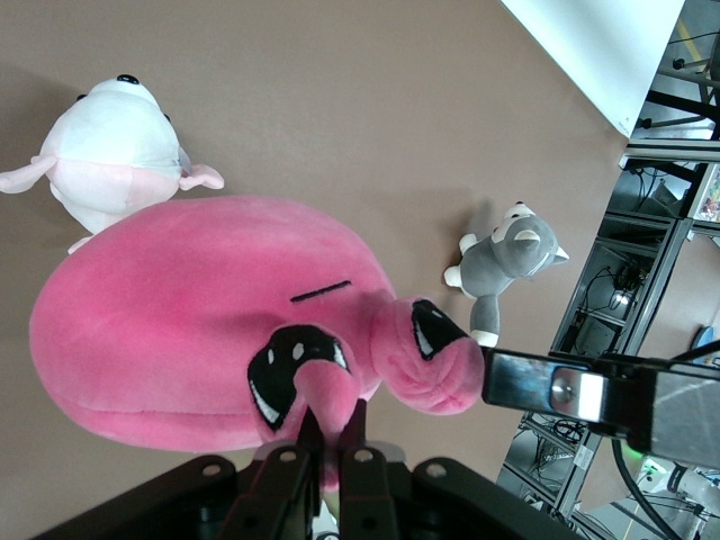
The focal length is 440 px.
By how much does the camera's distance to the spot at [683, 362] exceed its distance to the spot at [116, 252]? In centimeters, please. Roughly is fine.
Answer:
approximately 5cm
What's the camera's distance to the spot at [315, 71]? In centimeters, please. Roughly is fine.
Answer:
approximately 58cm
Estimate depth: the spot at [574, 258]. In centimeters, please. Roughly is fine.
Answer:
approximately 111cm
